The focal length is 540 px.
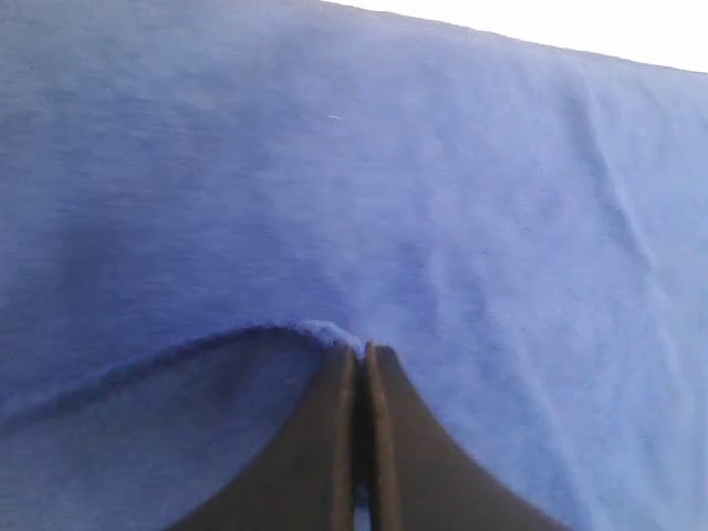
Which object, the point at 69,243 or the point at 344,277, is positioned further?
the point at 344,277

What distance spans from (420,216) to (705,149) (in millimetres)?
260

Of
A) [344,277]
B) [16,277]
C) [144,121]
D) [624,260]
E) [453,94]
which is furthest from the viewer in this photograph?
[624,260]

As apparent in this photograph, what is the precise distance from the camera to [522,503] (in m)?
0.06

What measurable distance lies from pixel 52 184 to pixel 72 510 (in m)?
0.07

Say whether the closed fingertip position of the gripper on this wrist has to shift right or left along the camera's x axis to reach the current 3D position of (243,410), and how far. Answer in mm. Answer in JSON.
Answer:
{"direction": "left", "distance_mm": 30}

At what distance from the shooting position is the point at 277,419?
0.15 metres

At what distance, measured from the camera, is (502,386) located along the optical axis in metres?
0.20

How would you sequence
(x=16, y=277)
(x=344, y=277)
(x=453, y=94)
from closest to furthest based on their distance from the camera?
1. (x=16, y=277)
2. (x=344, y=277)
3. (x=453, y=94)

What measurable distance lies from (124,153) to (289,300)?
0.196 feet

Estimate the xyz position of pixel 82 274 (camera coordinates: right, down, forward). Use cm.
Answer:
(-6.3, 0.8, 12.9)

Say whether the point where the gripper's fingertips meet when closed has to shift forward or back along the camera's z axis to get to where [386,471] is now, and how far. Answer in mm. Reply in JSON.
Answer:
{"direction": "back", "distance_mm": 48}

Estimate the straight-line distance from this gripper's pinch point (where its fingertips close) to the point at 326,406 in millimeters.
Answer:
31

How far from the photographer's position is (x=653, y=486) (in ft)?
0.80

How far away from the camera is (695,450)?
0.892ft

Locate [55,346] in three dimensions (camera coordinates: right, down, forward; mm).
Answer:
(-65, 23, 122)

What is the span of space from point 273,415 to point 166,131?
8.2 cm

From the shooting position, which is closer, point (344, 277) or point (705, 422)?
point (344, 277)

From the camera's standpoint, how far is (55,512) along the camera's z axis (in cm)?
11.6

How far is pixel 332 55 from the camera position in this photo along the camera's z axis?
0.19 m

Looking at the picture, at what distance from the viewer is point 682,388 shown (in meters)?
0.28

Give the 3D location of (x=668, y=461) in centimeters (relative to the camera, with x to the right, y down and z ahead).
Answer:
(14.7, 10.3, 25.5)

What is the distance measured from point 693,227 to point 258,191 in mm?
276

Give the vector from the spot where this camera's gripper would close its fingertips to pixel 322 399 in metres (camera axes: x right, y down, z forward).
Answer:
(-0.007, -0.005, -0.028)

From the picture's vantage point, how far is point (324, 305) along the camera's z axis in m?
0.17

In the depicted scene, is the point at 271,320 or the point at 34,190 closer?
the point at 34,190

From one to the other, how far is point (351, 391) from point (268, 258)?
0.242 ft
